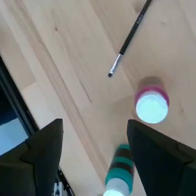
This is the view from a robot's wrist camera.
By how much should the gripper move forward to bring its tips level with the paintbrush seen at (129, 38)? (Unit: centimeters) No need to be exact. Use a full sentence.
To be level with the paintbrush seen at (129, 38), the gripper must still advance 16 centimeters.
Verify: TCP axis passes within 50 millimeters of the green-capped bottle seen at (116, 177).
No.
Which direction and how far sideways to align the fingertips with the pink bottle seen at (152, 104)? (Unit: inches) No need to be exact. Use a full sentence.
The left-right offset of the pink bottle seen at (152, 104) with respect to the end effector is 2 inches to the right.
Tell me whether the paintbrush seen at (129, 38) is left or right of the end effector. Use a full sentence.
Measured against the claw, the paintbrush seen at (129, 38) lies right.
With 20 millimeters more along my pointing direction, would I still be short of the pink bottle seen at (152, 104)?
Yes.
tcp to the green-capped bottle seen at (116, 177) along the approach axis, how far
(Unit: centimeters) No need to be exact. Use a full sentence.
Counting only the direction the gripper points, the green-capped bottle seen at (116, 177) is ahead of the jaw tips by 7 centimeters.
